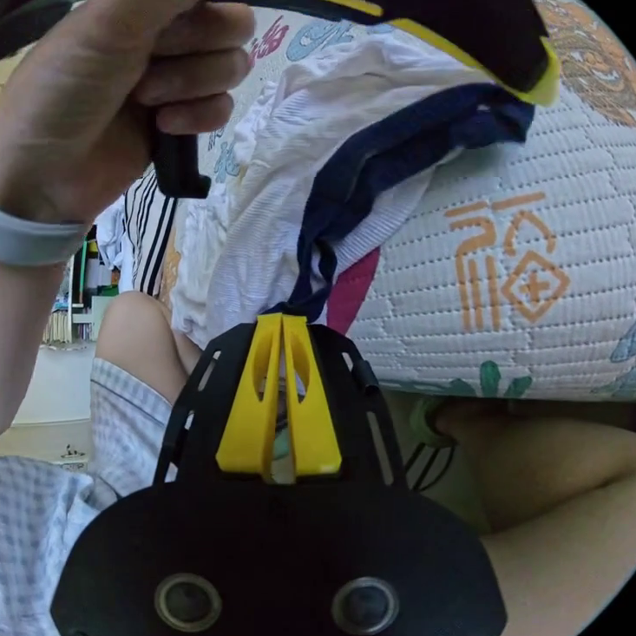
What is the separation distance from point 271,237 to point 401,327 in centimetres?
10.5

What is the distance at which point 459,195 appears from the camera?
10.8 centimetres

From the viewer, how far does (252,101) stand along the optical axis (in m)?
0.235

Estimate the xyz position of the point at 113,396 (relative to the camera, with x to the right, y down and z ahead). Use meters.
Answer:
(-0.324, 0.127, 0.291)

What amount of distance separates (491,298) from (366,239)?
3.00 inches

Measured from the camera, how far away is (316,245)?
14.8 centimetres

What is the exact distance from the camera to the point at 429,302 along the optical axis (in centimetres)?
12.9

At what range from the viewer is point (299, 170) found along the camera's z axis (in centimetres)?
14.4

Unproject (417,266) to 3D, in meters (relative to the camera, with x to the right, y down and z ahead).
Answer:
(0.055, -0.028, 0.129)

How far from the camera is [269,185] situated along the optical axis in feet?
0.509

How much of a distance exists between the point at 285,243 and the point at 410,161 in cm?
9.4

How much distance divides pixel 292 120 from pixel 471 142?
0.117 m

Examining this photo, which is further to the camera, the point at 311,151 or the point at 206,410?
the point at 311,151

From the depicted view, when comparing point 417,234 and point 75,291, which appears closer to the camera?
point 417,234

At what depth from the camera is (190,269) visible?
33.5 centimetres

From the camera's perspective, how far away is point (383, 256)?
0.142 meters

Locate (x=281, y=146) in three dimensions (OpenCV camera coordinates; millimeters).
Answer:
(-21, -118, 144)

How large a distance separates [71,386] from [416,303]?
316.9cm

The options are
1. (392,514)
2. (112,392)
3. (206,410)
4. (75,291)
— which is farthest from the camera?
(75,291)

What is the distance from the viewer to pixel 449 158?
104mm

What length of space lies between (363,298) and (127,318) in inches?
17.40

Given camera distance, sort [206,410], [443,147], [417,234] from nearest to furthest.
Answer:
[206,410]
[443,147]
[417,234]

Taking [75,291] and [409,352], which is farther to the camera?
[75,291]
